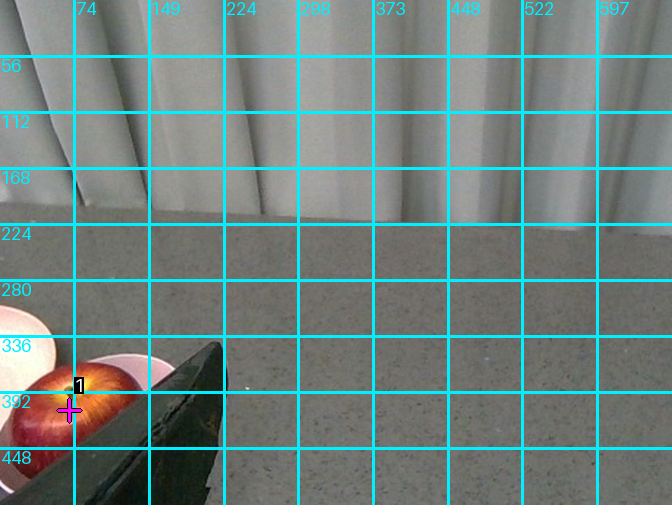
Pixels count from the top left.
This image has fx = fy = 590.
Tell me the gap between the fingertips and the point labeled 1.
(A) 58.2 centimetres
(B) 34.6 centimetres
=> B
